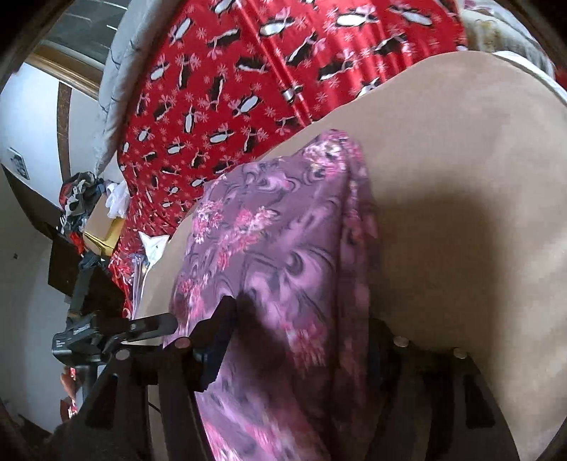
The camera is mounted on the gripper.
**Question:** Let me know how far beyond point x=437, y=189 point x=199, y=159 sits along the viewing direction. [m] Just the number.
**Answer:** 0.296

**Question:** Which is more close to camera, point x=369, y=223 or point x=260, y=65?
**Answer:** point x=369, y=223

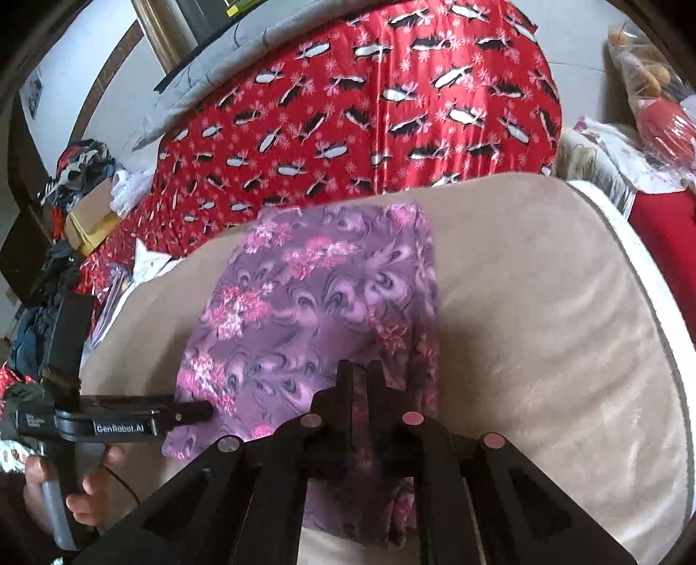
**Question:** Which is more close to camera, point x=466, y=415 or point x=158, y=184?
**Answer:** point x=466, y=415

